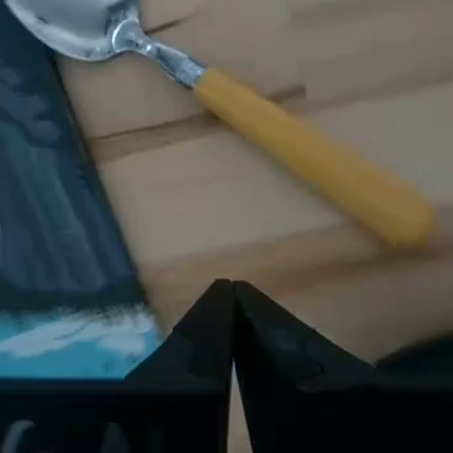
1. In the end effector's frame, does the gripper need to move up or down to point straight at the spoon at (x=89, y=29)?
Up
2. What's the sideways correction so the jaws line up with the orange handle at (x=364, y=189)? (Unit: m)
Right: 0.047m
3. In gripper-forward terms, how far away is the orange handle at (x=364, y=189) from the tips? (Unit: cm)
Roughly 3.9cm
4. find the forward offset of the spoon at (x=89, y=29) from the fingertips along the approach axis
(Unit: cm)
Roughly 7.8cm
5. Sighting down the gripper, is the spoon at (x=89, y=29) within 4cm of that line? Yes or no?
No
